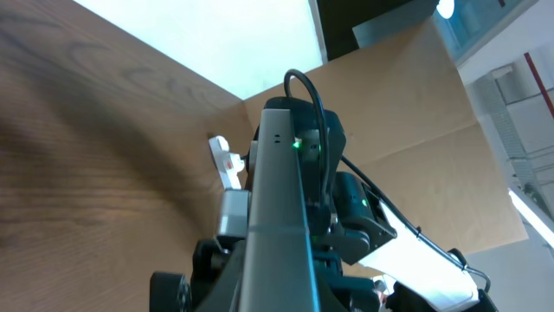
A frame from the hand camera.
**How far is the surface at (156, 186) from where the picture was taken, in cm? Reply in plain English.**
In this image, the depth of the surface at (156, 186) is roughly 48.1 centimetres.

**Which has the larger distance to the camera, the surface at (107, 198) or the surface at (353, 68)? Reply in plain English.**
Between the surface at (107, 198) and the surface at (353, 68), the greater distance from the camera belongs to the surface at (353, 68).

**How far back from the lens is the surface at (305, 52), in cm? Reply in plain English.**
The surface at (305, 52) appears at a camera distance of 91.9 centimetres.

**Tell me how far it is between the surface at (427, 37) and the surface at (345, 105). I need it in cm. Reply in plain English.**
The Euclidean distance from the surface at (427, 37) to the surface at (345, 105) measures 35.3 centimetres.

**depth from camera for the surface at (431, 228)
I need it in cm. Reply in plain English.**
The z-distance from the camera to the surface at (431, 228) is 94.4 centimetres.

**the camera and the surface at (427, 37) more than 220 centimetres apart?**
no

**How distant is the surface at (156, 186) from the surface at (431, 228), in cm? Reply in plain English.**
The straight-line distance between the surface at (431, 228) and the surface at (156, 186) is 88.1 centimetres.

